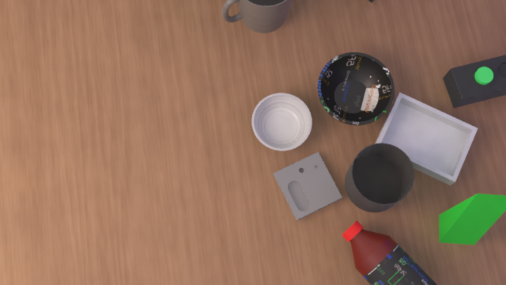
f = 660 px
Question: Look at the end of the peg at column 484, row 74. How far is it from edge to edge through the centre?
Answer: 2.5cm

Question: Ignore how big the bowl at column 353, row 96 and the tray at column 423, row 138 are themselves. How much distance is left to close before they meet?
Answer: 1.0cm

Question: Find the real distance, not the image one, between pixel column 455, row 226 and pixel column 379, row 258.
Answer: 11.5cm

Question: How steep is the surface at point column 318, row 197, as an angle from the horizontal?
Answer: 0°

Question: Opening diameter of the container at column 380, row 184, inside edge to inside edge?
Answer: 8.5cm

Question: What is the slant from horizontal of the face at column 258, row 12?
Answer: 87°

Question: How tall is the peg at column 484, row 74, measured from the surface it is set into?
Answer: 0.7cm

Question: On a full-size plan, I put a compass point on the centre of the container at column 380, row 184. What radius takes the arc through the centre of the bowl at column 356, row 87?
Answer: 13.7cm

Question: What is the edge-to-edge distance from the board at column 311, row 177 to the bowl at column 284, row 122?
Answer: 2.1cm

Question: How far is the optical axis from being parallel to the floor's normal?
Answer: 15°

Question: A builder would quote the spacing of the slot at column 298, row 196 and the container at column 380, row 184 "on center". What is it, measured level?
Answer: 11.3cm

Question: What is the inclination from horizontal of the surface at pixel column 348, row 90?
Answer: 0°

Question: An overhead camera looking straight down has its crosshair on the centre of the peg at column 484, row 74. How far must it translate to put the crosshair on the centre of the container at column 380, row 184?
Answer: 22.3cm

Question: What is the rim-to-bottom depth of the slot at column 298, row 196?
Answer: 0.5cm

